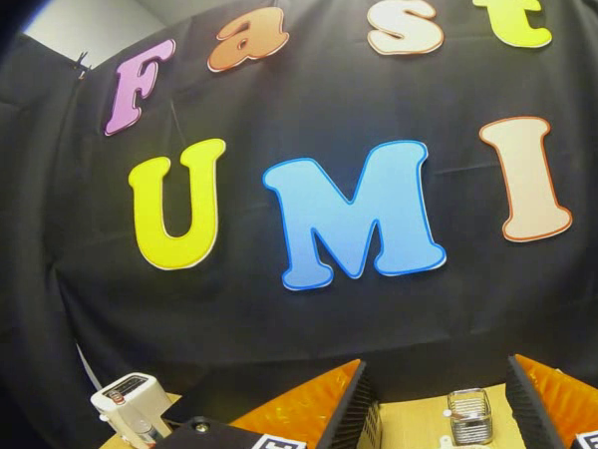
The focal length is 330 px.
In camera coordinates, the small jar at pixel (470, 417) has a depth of 40.2 cm.
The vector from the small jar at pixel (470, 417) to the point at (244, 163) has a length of 73.5 cm.
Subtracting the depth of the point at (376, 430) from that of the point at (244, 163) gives 25.2 cm.
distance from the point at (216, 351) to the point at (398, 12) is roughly 106.7 cm
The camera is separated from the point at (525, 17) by 53.7 cm.
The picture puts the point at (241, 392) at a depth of 72.2 cm.
